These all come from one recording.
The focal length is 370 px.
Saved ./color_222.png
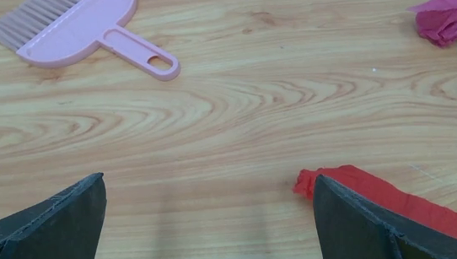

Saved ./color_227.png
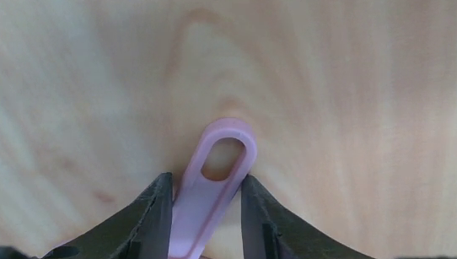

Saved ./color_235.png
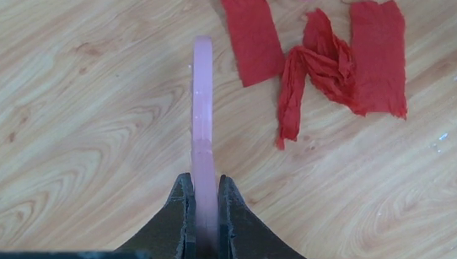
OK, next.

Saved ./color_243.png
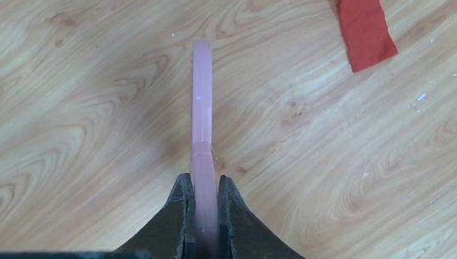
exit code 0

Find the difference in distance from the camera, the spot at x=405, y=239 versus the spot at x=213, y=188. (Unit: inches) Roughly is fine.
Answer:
10 in
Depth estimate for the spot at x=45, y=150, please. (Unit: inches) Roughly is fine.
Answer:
13 in
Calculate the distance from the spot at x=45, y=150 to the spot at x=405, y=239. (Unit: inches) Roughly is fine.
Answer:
14 in
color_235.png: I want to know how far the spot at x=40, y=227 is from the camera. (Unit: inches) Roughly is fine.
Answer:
14 in
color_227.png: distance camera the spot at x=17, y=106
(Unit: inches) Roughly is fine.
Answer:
5 in
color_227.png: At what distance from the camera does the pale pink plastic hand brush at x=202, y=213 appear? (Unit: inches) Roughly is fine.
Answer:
6 in
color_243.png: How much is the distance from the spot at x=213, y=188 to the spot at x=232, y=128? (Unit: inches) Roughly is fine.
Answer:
9 in
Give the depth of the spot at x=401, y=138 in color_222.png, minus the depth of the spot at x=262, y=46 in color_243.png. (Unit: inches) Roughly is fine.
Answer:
-4 in
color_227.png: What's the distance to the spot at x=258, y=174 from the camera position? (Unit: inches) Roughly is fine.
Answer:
6 in
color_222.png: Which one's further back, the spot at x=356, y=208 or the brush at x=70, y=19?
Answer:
the brush at x=70, y=19
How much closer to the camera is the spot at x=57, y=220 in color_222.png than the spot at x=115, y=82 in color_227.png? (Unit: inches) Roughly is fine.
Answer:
1 in
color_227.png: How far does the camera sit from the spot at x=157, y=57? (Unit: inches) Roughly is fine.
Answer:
5 in
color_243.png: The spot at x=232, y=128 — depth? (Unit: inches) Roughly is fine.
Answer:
13 in
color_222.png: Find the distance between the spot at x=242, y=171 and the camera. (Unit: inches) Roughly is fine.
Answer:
9 in
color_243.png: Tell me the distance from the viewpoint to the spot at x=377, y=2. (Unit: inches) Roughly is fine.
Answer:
13 in
